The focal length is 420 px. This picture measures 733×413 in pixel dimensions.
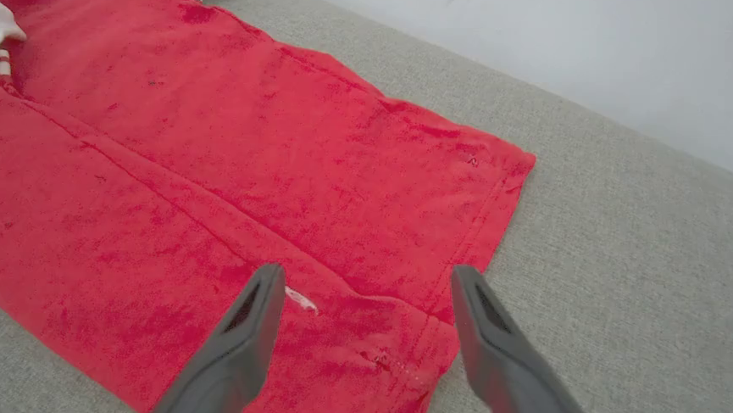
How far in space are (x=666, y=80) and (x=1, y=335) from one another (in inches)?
20.75

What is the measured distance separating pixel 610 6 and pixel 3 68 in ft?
1.527

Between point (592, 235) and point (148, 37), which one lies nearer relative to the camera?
point (592, 235)

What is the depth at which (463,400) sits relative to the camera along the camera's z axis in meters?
0.180

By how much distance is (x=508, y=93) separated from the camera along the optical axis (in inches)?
12.97

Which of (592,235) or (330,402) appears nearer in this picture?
(330,402)

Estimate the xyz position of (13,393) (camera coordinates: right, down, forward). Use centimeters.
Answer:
(-14.5, 7.7, 16.5)

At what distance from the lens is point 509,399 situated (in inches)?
2.71

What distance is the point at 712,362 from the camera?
207 mm

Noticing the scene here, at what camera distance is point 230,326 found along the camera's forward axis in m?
0.086

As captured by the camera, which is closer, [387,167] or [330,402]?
[330,402]

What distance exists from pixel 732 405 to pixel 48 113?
0.398m

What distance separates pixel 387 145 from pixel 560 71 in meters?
0.276

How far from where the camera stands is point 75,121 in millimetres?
239

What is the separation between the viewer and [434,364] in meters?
0.183

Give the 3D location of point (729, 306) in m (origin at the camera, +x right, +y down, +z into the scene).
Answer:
(0.208, 0.057, 0.230)

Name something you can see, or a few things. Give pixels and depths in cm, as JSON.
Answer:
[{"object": "cloth", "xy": [169, 174], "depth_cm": 22.5}]

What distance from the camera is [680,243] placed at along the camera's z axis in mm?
255
